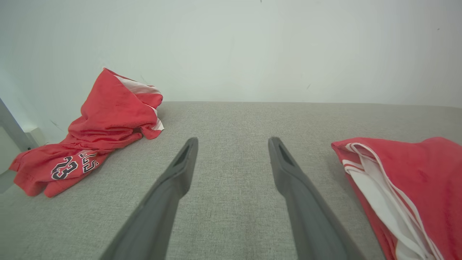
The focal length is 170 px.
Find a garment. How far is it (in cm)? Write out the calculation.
Position in the image: (119, 118)
Opposite edges: (44, 189), (147, 85)
Apparent span = √((147 − 44)² + (189 − 85)²) = 146 px
True span ≈ 23.1 cm
Distance = focal length × true span / apparent span = 170 × 23.1 / 146 = 26.9 cm
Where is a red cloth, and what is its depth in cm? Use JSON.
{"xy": [422, 164], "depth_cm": 18.9}
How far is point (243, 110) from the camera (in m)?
0.400
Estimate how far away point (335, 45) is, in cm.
52.8
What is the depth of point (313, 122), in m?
0.341
